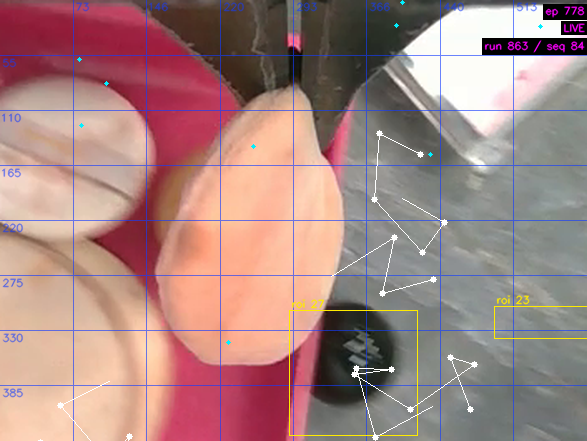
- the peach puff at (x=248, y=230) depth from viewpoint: 11 cm
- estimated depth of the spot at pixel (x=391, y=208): 24 cm
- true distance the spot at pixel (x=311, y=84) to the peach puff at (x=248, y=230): 2 cm
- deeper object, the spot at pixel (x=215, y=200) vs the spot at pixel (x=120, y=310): the spot at pixel (x=120, y=310)
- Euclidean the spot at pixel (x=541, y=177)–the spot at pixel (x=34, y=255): 16 cm
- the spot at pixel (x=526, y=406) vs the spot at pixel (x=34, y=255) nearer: the spot at pixel (x=34, y=255)
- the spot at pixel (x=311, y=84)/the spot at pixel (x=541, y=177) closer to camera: the spot at pixel (x=311, y=84)
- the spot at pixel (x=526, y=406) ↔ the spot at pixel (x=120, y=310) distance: 13 cm
